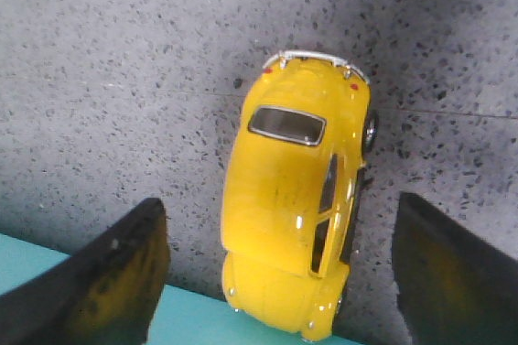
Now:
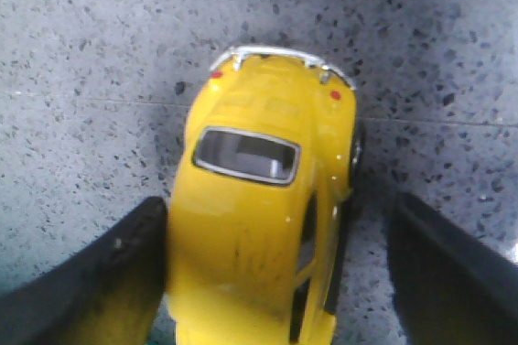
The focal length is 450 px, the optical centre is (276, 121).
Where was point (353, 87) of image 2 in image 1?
[368, 82]
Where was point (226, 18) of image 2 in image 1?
[277, 31]
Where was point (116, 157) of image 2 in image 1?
[183, 137]
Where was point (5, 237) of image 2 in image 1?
[85, 202]
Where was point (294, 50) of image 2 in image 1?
[326, 54]
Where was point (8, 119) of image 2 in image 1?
[100, 105]
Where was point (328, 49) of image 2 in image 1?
[352, 56]
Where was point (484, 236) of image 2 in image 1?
[468, 202]
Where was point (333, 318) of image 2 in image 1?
[347, 267]
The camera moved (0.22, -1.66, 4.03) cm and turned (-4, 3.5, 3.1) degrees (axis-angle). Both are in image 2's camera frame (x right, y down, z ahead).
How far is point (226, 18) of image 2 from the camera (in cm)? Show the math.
Same point in image 1: (277, 31)
Lens distortion: small
Corrected for the turn = (277, 31) rotated by (4, -3.5, -3.1) degrees = (243, -2)
Disparity in y = -2 - 18 = -20 px
Pixels from centre = -2 - 121 = -123 px
Depth = (focal length * move down - pixels from centre * move ahead) / disparity = (450 * (-1.66) - (-123) * 4.03) / (-20) = (-747 - (-495.69)) / (-20) = -251.31 / (-20) = 12.6 cm
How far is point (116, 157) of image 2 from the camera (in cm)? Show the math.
Same point in image 1: (183, 137)
Lens distortion: small
Corrected for the turn = (183, 137) rotated by (4, -3.5, -3.1) degrees = (154, 111)
Disparity in y = 111 - 157 = -46 px
Pixels from centre = 111 - 121 = -10 px
Depth = (focal length * move down - pixels from centre * move ahead) / disparity = (450 * (-1.66) - (-10) * 4.03) / (-46) = (-747 - (-40.3)) / (-46) = -706.7 / (-46) = 15.4 cm
